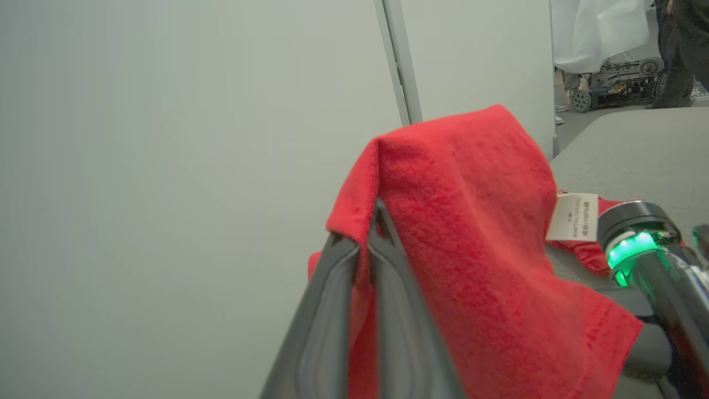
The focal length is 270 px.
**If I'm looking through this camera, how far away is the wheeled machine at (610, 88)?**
2143 mm

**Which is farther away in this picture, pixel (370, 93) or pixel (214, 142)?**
pixel (370, 93)

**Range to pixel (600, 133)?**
865 mm

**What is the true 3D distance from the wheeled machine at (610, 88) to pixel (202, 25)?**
2995 mm

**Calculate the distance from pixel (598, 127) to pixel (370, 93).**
873 mm

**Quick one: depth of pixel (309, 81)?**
555 mm

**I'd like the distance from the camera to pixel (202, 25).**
421 mm

